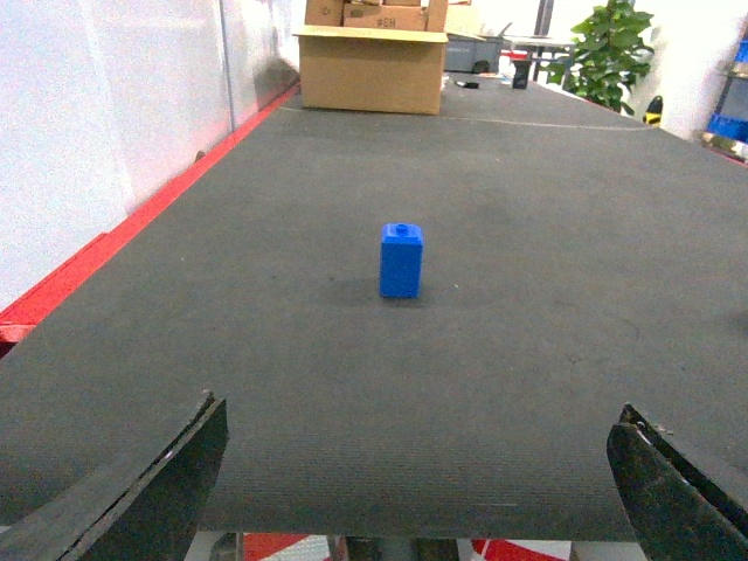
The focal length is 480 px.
The axial distance from the jaws to the bright-blue block is 39.2cm.
